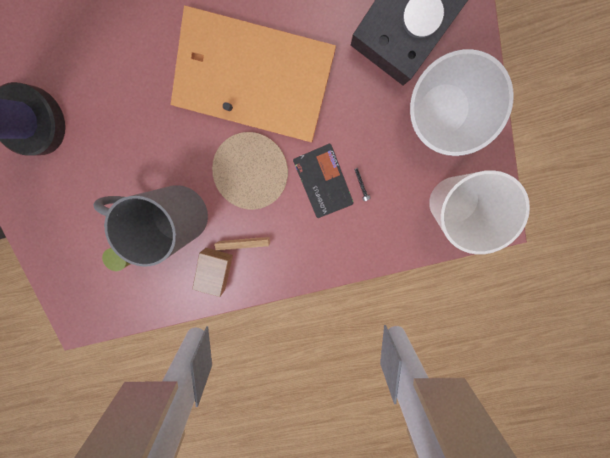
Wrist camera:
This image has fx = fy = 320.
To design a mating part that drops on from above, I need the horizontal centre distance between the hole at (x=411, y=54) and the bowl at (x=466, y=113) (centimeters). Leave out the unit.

7.3

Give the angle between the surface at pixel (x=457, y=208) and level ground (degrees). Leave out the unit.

0

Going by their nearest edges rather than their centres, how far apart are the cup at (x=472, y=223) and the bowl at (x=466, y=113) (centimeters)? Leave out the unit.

2.2

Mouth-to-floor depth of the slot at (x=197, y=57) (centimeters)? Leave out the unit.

0.8

